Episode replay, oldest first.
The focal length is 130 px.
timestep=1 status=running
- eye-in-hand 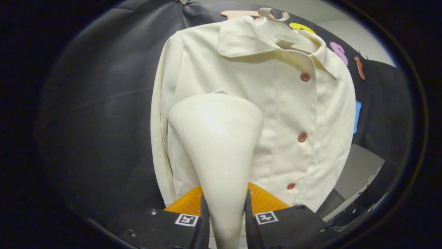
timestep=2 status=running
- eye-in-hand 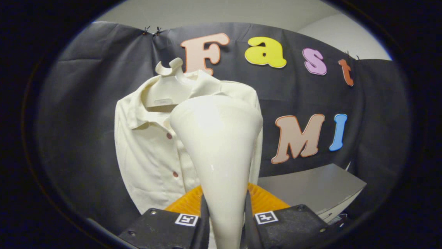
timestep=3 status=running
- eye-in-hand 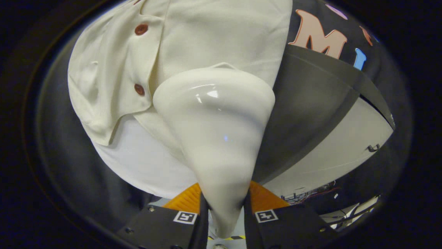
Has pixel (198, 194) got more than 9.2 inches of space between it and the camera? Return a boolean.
false

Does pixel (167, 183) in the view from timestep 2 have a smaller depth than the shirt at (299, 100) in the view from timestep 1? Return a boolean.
false

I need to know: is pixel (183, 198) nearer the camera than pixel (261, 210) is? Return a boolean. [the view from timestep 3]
false

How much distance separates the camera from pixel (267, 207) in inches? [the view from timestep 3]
2.9 inches

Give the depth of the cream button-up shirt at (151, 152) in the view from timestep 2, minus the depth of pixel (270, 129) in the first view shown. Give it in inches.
3.9 inches

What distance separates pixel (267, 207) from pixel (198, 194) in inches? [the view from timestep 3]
2.6 inches

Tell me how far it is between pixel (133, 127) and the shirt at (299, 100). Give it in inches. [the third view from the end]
13.6 inches

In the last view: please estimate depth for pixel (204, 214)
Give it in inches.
2.8 inches

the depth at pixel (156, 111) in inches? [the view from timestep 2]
10.1 inches

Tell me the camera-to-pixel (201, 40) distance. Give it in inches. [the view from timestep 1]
5.7 inches

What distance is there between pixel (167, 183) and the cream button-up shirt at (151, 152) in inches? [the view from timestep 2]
3.6 inches

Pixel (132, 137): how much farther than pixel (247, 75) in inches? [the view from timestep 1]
4.2 inches

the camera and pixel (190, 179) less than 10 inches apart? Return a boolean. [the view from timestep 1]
true

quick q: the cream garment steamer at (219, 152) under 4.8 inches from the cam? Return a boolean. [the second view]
true

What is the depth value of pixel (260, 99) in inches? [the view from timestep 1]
5.8 inches

